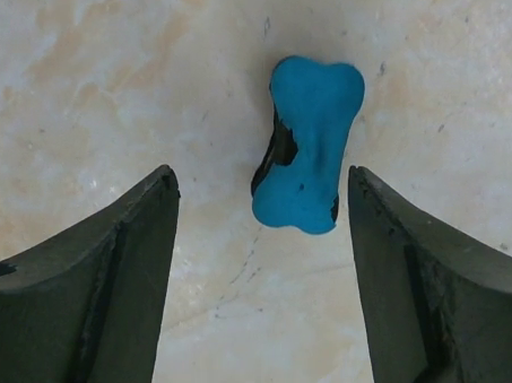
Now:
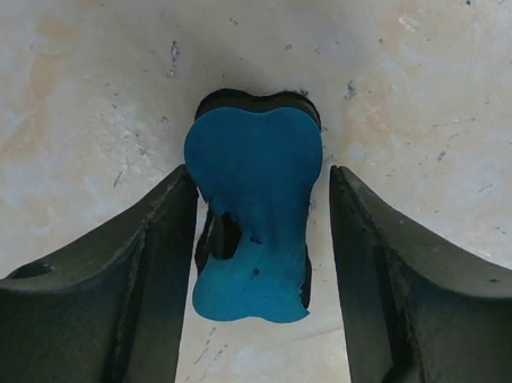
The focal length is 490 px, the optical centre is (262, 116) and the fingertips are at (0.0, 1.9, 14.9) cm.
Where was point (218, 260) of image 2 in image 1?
[279, 166]
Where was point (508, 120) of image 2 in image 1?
[489, 107]
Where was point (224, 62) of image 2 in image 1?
[299, 37]
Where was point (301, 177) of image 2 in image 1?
[347, 114]
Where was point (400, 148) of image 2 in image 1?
[412, 118]
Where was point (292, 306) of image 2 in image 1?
[323, 220]
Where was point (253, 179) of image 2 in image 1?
[313, 110]
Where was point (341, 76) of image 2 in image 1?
[377, 58]
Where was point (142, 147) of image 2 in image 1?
[230, 91]
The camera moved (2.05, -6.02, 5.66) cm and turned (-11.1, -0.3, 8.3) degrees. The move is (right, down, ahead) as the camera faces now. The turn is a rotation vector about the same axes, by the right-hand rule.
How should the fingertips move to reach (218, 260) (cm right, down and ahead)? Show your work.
Match in image 1: (279, 166)
Lens distortion: small
Without the rotation = (279, 166) rotated by (11.1, 0.3, -8.3) degrees = (282, 68)
Parallax in y = 68 - 260 = -192 px
Pixels from centre = 68 - 116 = -48 px
Depth = (focal length * move down - pixels from centre * move ahead) / parallax = (490 * (-6.02) - (-48) * 5.66) / (-192) = (-2949.8 - (-271.68)) / (-192) = -2678.12 / (-192) = 13.9 cm
Right of the camera = (x - centre x) * depth / focal length = (218 - 262) * 13.9 / 490 = -1.2 cm
Down from the camera = (y - centre y) * depth / focal length = (260 - 116) * 13.9 / 490 = 4.1 cm
Offset = (right, down, depth) - fingertips = (-1.2, 4.1, 13.9) - (0.0, 1.9, 14.9) = (-1.2, 2.2, -1.0) cm
Would the fingertips close on that exact spot? yes
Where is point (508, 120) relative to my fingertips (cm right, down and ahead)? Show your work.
Match in image 1: (489, 107)
Lens distortion: small
Without the rotation = (489, 107) rotated by (11.1, 0.3, -8.3) degrees = (488, -24)
Parallax in y = -24 - 120 = -144 px
Pixels from centre = -24 - 116 = -140 px
Depth = (focal length * move down - pixels from centre * move ahead) / parallax = (490 * (-6.02) - (-140) * 5.66) / (-144) = (-2949.8 - (-792.4)) / (-144) = -2157.4 / (-144) = 15.0 cm
Right of the camera = (x - centre x) * depth / focal length = (508 - 262) * 15.0 / 490 = 7.5 cm
Down from the camera = (y - centre y) * depth / focal length = (120 - 116) * 15.0 / 490 = 0.1 cm
Offset = (right, down, depth) - fingertips = (7.5, 0.1, 15.0) - (0.0, 1.9, 14.9) = (7.5, -1.8, 0.1) cm
Would the fingertips close on that exact spot? no
